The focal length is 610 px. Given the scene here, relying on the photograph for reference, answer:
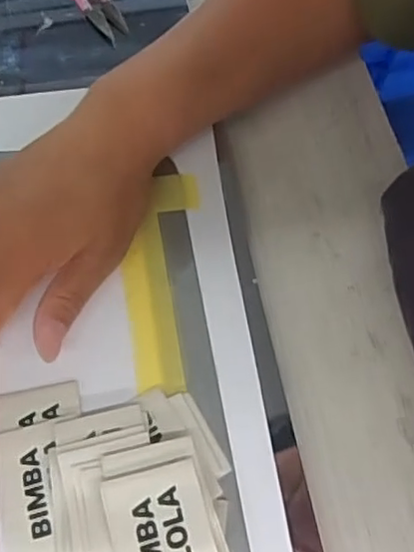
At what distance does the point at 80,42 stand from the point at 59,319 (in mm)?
217

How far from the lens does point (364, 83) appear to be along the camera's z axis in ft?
1.37

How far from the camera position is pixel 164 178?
0.35 metres

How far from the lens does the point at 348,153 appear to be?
15.55 inches

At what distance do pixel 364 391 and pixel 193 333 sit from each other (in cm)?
9.4

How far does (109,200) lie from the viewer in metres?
0.30

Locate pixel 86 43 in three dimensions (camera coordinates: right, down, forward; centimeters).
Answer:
(-8.3, -15.9, 40.5)

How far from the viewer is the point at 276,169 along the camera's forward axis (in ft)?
1.26

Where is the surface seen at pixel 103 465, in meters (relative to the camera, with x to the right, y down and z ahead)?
(-0.046, 0.082, 0.270)

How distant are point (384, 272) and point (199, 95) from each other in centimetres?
14.4

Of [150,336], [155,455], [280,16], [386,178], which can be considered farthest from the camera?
[386,178]

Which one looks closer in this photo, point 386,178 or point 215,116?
point 215,116

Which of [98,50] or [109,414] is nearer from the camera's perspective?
[109,414]

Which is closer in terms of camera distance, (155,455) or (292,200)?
(155,455)

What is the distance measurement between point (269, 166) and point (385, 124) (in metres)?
0.08

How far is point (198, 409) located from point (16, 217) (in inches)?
5.03

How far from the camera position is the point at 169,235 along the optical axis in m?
0.34

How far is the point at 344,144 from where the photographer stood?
0.40 meters

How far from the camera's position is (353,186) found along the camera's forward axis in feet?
1.26

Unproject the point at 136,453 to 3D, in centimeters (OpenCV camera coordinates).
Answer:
(-3.2, 7.7, 27.2)

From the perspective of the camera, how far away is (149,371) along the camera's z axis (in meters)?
0.30

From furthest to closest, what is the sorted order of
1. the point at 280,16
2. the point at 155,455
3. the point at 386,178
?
1. the point at 386,178
2. the point at 280,16
3. the point at 155,455

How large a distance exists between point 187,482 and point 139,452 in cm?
2.5
